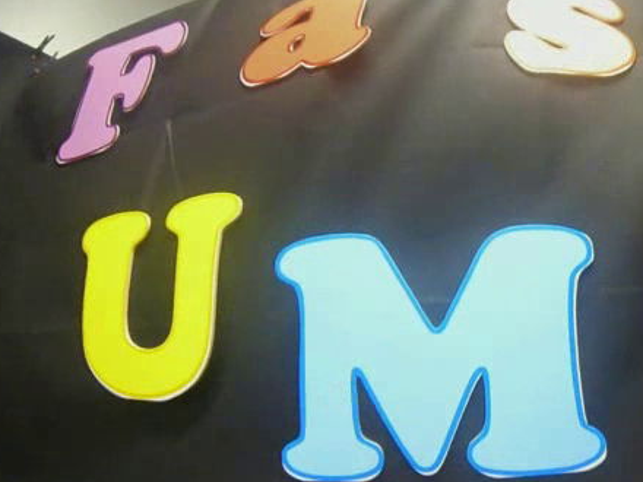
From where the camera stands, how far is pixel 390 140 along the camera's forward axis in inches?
21.61

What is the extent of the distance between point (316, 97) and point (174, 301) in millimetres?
342

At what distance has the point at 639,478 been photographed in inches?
12.77

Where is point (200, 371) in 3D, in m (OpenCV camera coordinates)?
(-0.161, 0.163, 0.546)

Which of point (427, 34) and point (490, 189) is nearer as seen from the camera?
point (490, 189)

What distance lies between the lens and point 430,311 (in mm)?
455

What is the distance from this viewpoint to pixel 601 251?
1.358 feet

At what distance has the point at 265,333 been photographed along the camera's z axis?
0.525m

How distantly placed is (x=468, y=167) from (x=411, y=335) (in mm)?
219

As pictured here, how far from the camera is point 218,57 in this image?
73.0cm

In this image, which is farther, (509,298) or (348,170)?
(348,170)

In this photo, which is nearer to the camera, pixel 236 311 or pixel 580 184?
pixel 580 184

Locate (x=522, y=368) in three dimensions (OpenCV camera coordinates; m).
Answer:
(0.190, 0.140, 0.399)

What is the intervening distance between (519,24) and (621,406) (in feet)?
1.939

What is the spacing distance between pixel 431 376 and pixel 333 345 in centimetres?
11.0

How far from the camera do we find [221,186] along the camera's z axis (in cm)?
61.9

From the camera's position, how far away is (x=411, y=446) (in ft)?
1.368

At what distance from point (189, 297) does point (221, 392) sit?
0.137 m

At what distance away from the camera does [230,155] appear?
63.3 centimetres

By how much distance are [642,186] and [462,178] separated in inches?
7.99

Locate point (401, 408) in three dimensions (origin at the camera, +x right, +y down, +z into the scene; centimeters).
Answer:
(7.2, 18.6, 43.0)
